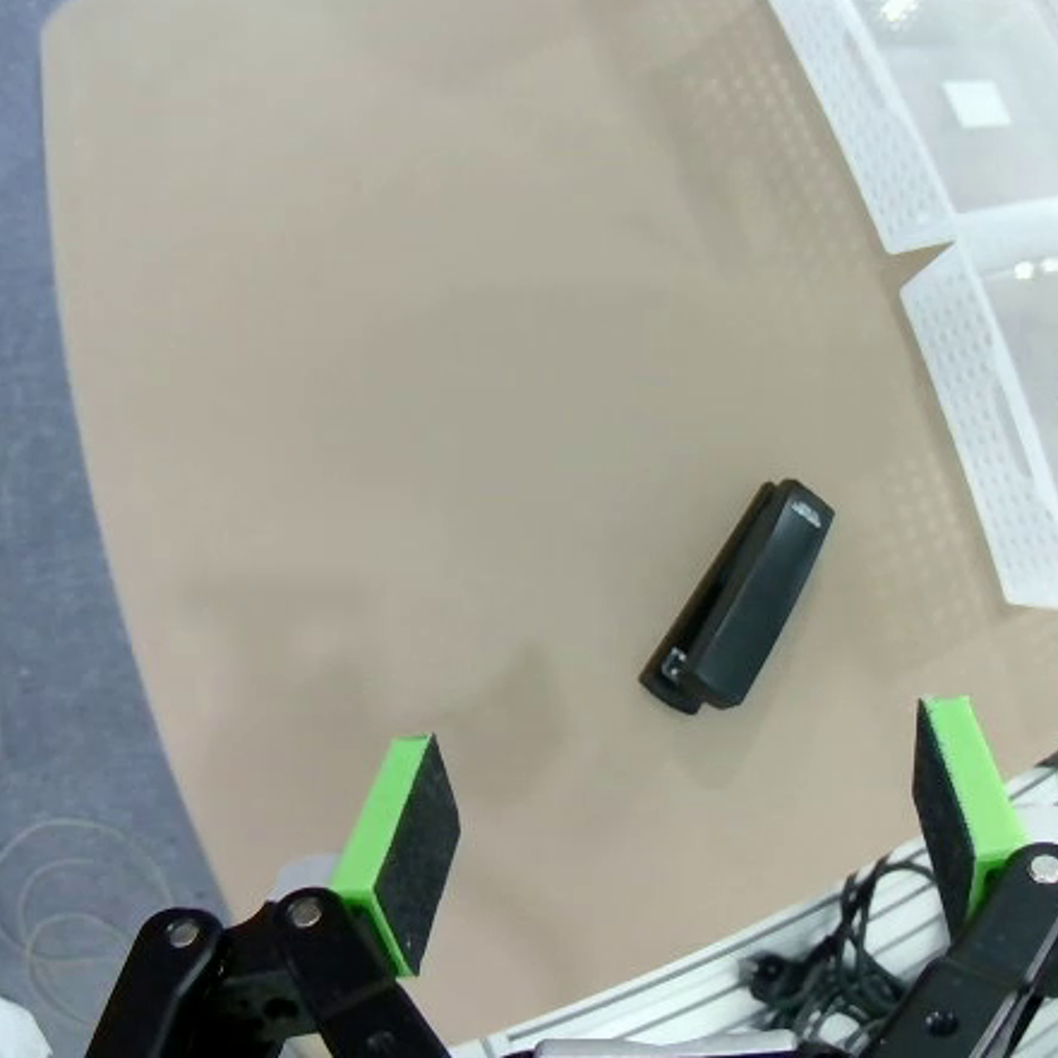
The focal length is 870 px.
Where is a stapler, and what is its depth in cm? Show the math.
Pixel: (742, 598)
Endpoints: (677, 709), (815, 495)
Span in the image = sqrt((815 - 677)**2 + (709 - 495)**2) = 255 px
Actual span ~ 12.0 cm
Distance from the camera = focal length * actual span / span in the image = 870 * 12.0 / 255 = 40.9 cm
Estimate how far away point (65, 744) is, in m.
1.069
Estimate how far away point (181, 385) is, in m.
0.371
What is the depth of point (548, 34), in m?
0.443
